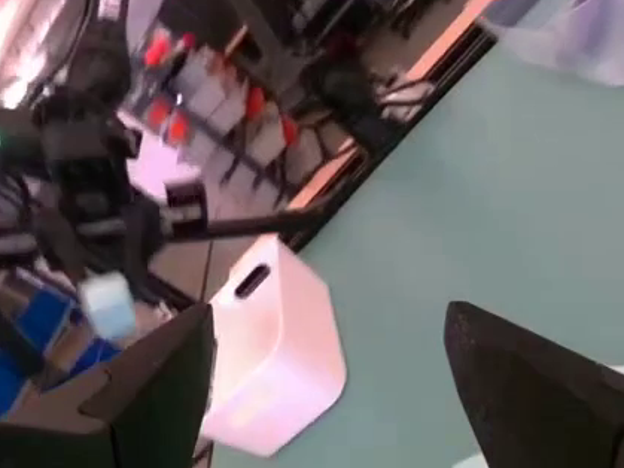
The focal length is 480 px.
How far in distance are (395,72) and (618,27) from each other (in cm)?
38.2

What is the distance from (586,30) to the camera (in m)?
0.349

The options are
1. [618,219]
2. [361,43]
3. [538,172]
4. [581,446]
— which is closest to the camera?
[581,446]

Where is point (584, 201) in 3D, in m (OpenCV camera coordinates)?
(0.183, -0.022, 0.337)

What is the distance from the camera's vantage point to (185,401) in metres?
0.082

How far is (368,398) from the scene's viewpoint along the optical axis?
38.4 cm

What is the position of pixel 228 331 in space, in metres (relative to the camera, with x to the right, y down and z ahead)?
(-0.099, 0.115, 0.559)

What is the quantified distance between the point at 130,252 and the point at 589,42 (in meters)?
0.370

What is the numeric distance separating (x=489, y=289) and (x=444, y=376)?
70 mm

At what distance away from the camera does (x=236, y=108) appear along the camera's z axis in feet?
8.564

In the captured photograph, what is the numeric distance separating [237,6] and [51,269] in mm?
368

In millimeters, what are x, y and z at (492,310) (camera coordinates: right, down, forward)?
(124, 53, 341)

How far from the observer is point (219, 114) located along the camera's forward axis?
2576 mm

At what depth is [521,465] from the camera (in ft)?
0.262

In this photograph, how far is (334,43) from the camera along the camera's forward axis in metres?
3.722

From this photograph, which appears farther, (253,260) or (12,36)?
(12,36)

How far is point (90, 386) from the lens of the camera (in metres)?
0.064

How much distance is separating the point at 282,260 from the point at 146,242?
0.508ft

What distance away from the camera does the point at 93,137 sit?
13.98 inches

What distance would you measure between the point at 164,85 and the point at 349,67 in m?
2.101

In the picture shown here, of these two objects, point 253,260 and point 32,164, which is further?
point 253,260

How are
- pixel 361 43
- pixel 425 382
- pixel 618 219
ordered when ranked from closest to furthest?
pixel 618 219, pixel 425 382, pixel 361 43

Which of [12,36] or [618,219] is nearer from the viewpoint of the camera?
[618,219]
